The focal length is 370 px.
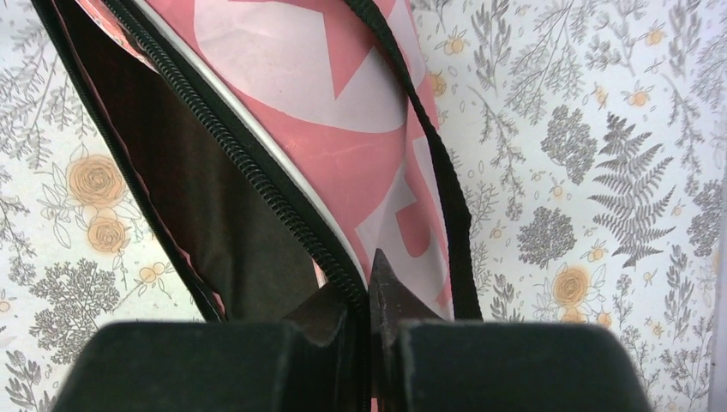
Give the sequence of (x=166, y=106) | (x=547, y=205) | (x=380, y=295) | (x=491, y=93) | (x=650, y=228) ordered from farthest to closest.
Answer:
(x=650, y=228), (x=547, y=205), (x=491, y=93), (x=166, y=106), (x=380, y=295)

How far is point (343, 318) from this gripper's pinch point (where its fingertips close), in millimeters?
69

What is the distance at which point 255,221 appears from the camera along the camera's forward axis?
28.5 centimetres

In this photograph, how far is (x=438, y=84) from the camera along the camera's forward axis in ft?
1.03

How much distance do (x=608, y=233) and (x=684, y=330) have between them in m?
0.16

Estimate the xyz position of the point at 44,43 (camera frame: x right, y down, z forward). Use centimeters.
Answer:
(-22.9, -11.8, 26.0)

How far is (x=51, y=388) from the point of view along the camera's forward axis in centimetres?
29.0

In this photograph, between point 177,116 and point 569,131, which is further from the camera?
point 569,131

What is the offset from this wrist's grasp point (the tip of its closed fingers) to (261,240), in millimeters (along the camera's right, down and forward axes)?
(-81, 5, 138)

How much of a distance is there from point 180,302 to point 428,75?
276 millimetres

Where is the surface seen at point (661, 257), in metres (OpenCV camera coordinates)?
(0.307, 0.050, 0.383)

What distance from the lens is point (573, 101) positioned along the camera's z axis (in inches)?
13.44

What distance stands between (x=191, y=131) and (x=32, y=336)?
0.664 feet

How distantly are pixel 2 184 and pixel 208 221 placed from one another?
14.7 centimetres

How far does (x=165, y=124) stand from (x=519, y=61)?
297mm

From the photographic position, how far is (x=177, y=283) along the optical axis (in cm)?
29.7

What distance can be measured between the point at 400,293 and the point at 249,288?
22.7 centimetres

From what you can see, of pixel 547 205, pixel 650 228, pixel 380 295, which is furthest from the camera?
pixel 650 228

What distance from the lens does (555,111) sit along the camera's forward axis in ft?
1.11

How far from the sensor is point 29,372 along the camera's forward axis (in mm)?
285

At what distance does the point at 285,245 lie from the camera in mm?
288

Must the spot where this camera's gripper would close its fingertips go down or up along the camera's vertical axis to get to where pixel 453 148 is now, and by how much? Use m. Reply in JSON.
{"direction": "up", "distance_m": 0.073}

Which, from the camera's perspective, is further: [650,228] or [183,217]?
[650,228]

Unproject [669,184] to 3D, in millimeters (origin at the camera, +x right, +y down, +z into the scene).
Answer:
(307, -27, 373)

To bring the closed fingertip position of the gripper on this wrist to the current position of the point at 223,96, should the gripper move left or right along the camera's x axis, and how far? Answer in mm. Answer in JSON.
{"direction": "left", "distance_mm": 40}

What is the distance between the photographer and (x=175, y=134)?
269mm

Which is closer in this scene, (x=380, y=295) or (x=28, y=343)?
(x=380, y=295)
